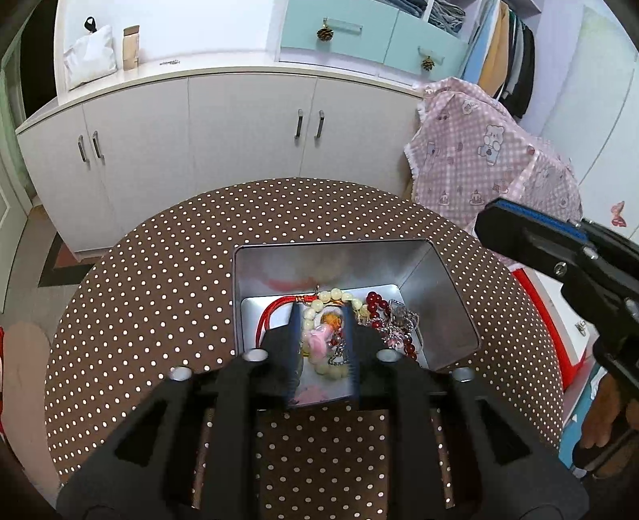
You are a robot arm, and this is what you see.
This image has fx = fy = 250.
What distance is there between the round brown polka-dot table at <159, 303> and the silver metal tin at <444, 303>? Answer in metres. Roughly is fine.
0.22m
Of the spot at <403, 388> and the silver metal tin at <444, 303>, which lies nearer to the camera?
the spot at <403, 388>
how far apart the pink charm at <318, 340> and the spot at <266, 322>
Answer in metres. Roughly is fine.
0.04m
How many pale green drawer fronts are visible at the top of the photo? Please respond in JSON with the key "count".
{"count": 2}
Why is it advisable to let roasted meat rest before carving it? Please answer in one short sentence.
Resting helps the meat retain its juices when it is cut.
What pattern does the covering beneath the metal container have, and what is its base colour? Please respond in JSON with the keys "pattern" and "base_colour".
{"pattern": "polka dots", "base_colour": "brown"}
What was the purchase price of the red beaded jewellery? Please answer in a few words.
The photo cannot tell.
